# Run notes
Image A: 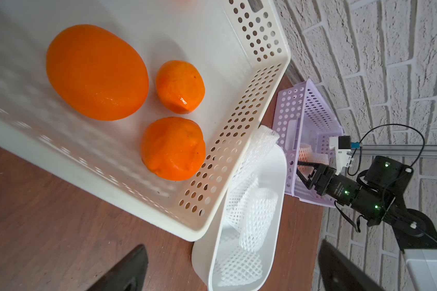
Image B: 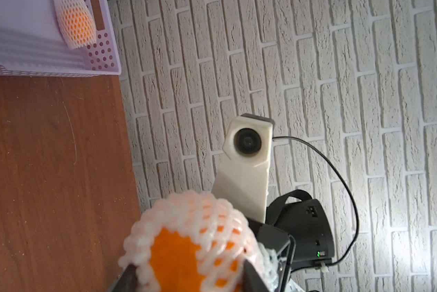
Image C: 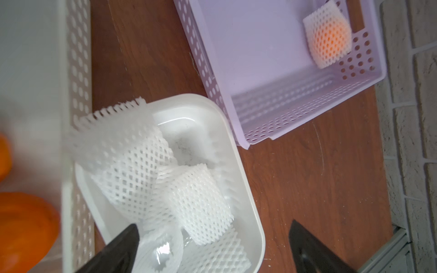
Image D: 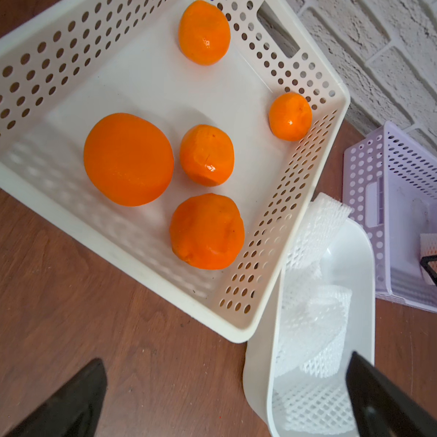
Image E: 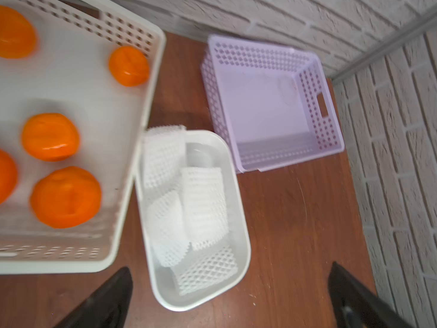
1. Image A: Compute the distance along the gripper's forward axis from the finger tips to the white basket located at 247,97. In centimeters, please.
Around 25.5 centimetres forward.
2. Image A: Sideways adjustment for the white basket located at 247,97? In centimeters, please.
Looks like 2.4 centimetres to the right.
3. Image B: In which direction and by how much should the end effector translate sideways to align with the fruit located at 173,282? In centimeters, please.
About 0.6 centimetres to the left.
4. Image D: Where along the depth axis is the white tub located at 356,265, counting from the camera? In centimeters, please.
That's 34.5 centimetres.
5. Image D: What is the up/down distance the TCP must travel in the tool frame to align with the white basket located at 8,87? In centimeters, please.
Roughly 9.1 centimetres up.
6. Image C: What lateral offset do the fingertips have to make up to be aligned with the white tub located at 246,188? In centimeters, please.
Close to 4.1 centimetres to the right.
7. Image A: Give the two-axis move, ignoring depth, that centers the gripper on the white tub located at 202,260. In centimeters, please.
I'd say 4.5 centimetres to the left and 15.3 centimetres down.
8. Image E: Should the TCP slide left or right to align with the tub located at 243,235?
Right, as far as I can tell.
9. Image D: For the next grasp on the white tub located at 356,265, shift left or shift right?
Right, as far as I can tell.
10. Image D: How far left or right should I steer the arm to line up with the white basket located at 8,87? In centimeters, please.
Should be 15.5 centimetres to the left.
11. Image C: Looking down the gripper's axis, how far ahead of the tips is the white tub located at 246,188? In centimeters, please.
Approximately 9.1 centimetres.
